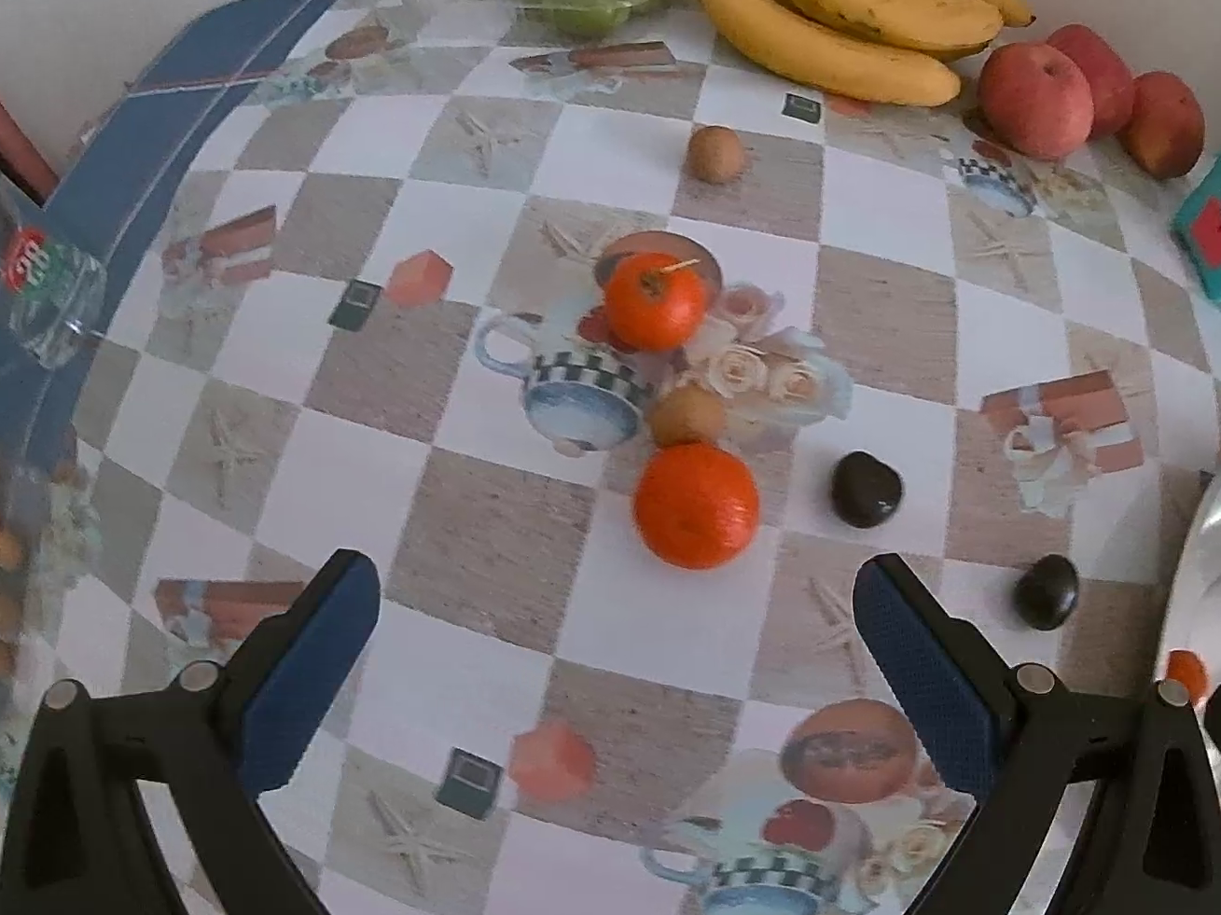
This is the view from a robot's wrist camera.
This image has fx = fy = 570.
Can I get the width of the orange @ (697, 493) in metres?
0.039
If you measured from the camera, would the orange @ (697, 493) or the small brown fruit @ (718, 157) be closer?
orange
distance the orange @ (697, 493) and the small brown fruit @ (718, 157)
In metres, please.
0.149
